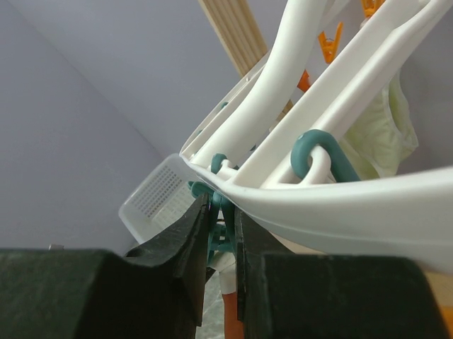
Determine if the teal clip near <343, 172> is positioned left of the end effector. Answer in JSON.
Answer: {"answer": false}
